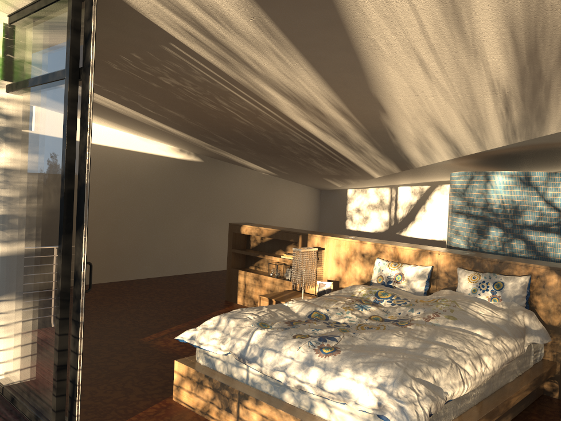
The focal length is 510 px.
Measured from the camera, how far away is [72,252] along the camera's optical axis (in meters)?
2.88

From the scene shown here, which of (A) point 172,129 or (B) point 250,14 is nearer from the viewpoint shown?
(B) point 250,14

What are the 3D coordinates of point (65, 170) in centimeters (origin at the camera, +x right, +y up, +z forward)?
(-115, 22, 280)

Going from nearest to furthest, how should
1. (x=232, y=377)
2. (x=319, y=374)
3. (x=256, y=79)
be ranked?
(x=319, y=374) → (x=232, y=377) → (x=256, y=79)

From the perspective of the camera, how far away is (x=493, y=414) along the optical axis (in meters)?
2.83

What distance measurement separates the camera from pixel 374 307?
146 inches

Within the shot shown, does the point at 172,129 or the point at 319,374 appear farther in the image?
the point at 172,129

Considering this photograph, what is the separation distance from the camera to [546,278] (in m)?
3.71

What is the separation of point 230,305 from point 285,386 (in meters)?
3.38

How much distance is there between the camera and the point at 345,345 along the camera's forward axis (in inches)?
113

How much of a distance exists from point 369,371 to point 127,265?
5589mm

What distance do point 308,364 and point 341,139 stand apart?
3156 mm

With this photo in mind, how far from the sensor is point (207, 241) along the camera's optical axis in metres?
8.39

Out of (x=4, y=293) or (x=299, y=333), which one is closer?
(x=299, y=333)

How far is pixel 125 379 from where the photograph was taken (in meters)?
3.80

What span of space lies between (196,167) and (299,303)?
482cm

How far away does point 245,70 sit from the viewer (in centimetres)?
370

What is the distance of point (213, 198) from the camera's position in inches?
331

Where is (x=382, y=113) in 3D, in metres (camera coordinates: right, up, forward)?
(0.85, 0.81, 4.16)

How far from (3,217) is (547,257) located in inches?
172

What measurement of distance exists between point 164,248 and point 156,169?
3.92ft

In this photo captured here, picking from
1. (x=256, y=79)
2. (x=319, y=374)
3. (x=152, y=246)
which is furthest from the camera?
(x=152, y=246)

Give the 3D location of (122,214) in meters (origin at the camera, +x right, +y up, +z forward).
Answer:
(-2.22, -0.06, 7.33)
